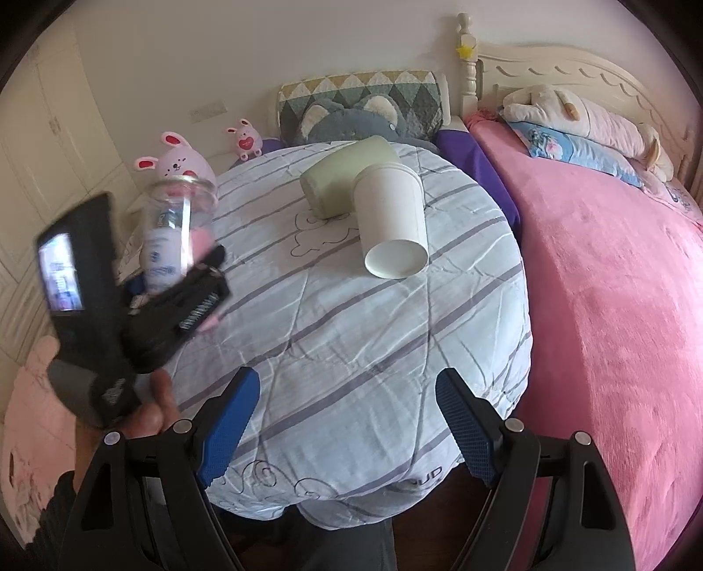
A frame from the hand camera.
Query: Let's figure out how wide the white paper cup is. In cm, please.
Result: Around 5.7cm
